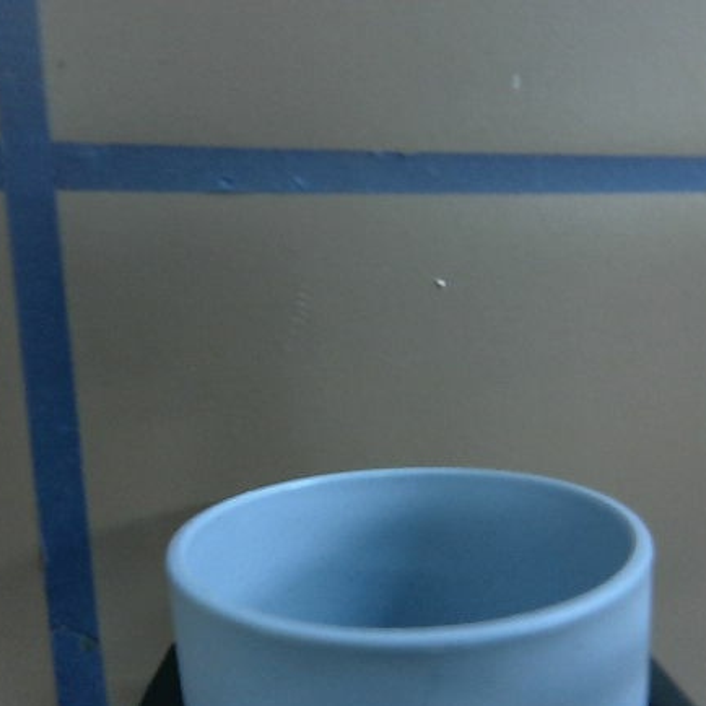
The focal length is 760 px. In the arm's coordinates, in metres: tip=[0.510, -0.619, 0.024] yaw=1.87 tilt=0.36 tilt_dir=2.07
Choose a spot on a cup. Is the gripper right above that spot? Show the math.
Cup: at (425, 568)
Spot straight below the gripper: (357, 627)
Error right in the image ≈ 0.007 m
Error up in the image ≈ 0.020 m
Image right, in the arm's axes = (cos(yaw), sin(yaw)) = (cos(1.87), sin(1.87)) = (-0.295, 0.956)
Image up, in the arm's axes = (-sin(yaw), cos(yaw)) = (-0.956, -0.295)
Move = error right × image right + error up × image up = 0.007 × (-0.295, 0.956) + 0.020 × (-0.956, -0.295) = (-0.021, 0.001) m
Target = tip + move = (0.510, -0.619) + (-0.021, 0.001) = (0.489, -0.618) m
Length of the move = √((-0.021)² + 0.001²) = 0.021 m
Lined up (within 0.02 m)? 0.021 ≥ 0.02, so no
